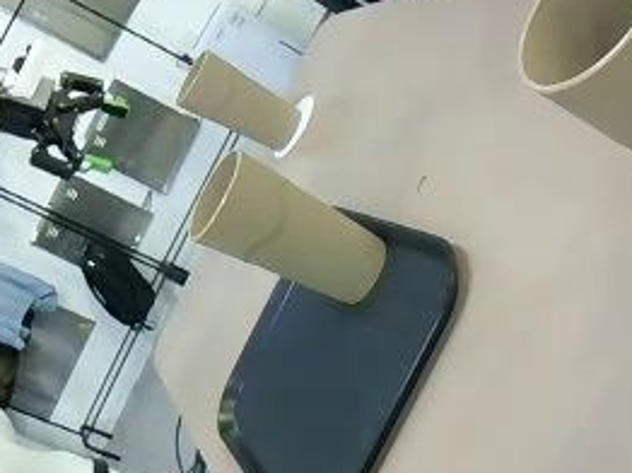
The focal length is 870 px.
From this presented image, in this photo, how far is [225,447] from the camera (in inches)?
33.32

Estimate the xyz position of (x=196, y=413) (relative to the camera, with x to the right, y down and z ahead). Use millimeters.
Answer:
(-142, 208, 1010)

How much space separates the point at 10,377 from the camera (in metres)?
4.22

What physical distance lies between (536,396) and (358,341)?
0.24 m

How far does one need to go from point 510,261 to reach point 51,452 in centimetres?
73.7

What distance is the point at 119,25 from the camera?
443.9 cm

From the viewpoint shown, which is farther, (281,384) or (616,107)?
(281,384)

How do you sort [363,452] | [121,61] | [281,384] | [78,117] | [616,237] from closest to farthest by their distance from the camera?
[616,237] < [363,452] < [281,384] < [78,117] < [121,61]

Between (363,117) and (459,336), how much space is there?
425 millimetres

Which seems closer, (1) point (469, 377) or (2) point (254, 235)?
(1) point (469, 377)

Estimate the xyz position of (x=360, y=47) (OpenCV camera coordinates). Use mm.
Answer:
(56, -243, 1101)

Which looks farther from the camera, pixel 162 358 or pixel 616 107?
pixel 162 358

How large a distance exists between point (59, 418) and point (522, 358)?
4.37 meters

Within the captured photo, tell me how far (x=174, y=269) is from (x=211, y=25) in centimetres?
131.3

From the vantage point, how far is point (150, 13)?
4.49 m

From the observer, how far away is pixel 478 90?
75.8 cm

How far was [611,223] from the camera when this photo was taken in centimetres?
52.2

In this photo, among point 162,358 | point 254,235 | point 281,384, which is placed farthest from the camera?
point 162,358

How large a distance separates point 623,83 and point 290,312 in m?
0.60

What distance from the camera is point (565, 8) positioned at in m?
0.38

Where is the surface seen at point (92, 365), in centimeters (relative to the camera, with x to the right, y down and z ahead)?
(-120.8, 68.2, 458.1)

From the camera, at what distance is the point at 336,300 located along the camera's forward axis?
77.2 cm

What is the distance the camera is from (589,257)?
0.53m
